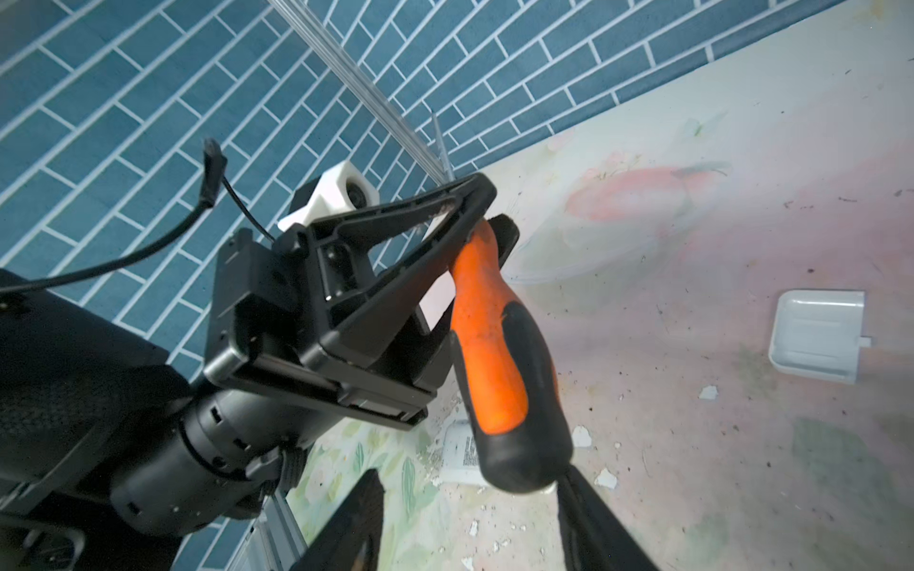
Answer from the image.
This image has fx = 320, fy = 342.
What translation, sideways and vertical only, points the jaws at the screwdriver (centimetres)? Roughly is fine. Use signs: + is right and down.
[+1, -3]
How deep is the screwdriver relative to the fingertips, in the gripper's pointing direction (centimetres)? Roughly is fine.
1
